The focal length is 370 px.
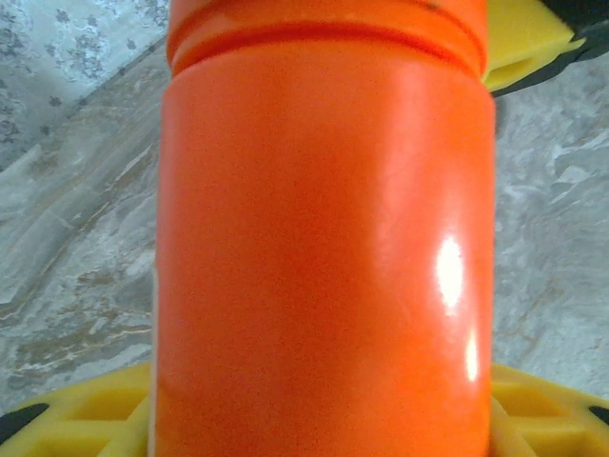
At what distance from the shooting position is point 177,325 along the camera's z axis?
54 mm

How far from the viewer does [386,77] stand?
4.9 cm

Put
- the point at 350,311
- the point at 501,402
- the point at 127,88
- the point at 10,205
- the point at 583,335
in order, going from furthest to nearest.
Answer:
1. the point at 127,88
2. the point at 10,205
3. the point at 583,335
4. the point at 501,402
5. the point at 350,311

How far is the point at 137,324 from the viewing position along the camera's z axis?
0.991 ft

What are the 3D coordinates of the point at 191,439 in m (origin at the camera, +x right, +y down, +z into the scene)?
(-0.017, 0.030, 0.052)

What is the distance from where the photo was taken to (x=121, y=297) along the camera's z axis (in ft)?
1.026

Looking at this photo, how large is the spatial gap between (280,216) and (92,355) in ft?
1.012

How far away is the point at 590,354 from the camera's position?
287mm

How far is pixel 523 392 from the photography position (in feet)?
0.221

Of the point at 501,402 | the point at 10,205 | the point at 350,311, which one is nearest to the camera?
the point at 350,311

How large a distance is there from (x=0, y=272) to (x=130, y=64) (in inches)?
11.17

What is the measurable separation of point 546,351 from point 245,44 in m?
0.329

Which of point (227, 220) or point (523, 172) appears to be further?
point (523, 172)

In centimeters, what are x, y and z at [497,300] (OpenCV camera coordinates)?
(15.7, 5.9, 30.9)

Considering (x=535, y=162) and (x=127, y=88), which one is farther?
(x=127, y=88)

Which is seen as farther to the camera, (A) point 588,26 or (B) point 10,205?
(B) point 10,205

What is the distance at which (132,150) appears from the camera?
0.391m

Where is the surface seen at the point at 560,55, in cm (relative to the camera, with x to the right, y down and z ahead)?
(5.9, -4.1, 8.6)

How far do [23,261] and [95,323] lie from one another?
0.321 ft

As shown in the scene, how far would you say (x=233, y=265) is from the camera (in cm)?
5.0

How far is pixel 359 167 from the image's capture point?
1.93 inches

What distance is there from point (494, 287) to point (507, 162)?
14.2 cm

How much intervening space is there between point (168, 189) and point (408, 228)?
0.119 feet
